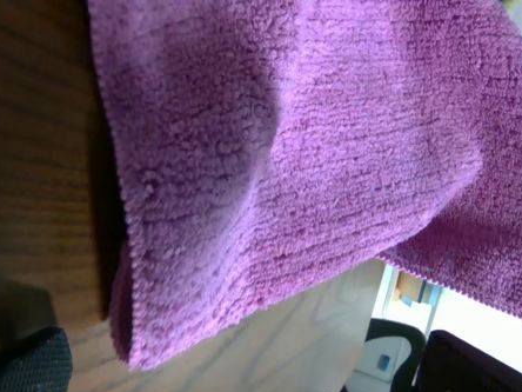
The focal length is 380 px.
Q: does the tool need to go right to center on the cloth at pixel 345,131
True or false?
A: True
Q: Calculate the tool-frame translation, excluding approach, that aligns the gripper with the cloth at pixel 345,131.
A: To center the cloth at pixel 345,131 on the tool axis, the gripper moves 4.2 cm right and 3.4 cm up.
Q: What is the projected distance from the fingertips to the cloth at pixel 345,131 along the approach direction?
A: The approach-axis offset between the TCP and the cloth at pixel 345,131 is 8.0 cm.
